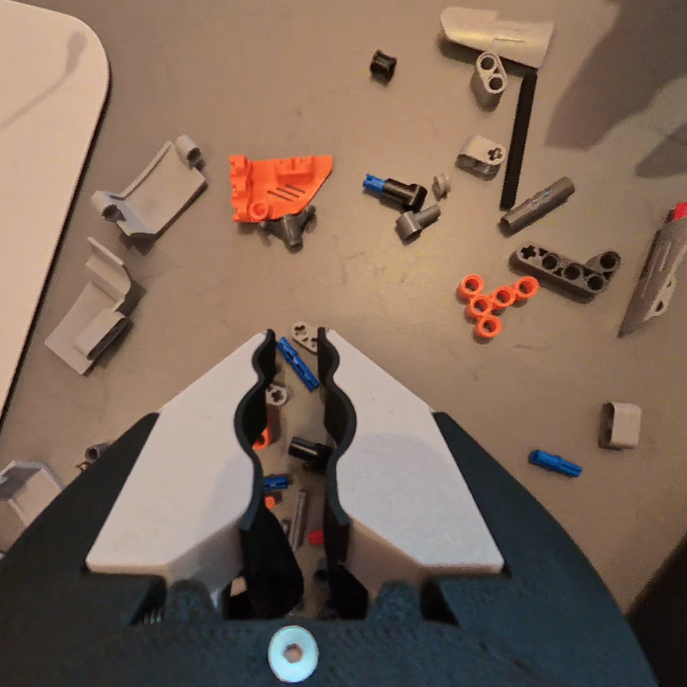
Quick one: point <410, 489> or the bench at <284, 28>, which is farther out from the camera? Reply in plain English.
That's the bench at <284, 28>.
So how far away from us is the blue pin at <298, 363> in this picture? Answer in millimeters. Reply in plain English.
Depth: 155mm.
Report the point-to-point distance between the bench at <284, 28> and the blue pin at <298, 363>. Answer in millimeters. Reply in plain English.
I get 137mm.
How far away from the viewer does point <352, 76> sit? Answer in millimeters. Reply in plain English.
The camera is 169mm from point <352, 76>.
